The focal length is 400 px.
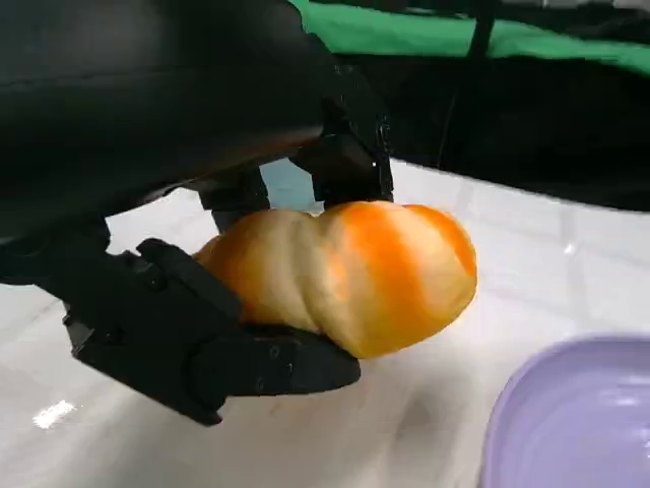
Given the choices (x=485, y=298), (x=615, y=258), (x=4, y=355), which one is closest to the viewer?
(x=4, y=355)

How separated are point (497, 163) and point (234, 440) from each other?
54.2 centimetres

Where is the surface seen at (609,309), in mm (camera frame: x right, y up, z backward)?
(176, -40, -249)

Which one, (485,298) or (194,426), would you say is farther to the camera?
(485,298)

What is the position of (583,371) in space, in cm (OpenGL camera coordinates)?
(10.8, -5.4, -16.9)

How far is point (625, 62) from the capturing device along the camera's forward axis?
513 millimetres

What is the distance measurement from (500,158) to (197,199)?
44.2 cm

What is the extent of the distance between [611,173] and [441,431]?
525 millimetres

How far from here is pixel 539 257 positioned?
294 millimetres

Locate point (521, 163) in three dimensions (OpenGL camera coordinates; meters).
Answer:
(0.273, 0.118, -0.568)

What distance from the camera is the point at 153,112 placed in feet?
0.201

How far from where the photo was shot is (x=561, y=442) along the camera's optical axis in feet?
0.510

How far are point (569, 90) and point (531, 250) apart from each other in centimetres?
34.6

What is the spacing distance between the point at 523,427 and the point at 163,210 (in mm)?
272

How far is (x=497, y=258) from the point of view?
287mm

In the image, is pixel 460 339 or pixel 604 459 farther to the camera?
pixel 460 339

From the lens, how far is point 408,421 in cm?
17.3

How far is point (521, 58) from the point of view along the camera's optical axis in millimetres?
527

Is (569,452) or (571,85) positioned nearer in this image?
(569,452)

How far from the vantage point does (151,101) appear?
6.1 cm

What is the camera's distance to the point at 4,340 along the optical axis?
19.1 cm

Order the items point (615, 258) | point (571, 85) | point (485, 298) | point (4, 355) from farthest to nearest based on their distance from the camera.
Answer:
point (571, 85) → point (615, 258) → point (485, 298) → point (4, 355)

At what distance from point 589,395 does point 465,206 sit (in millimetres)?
211
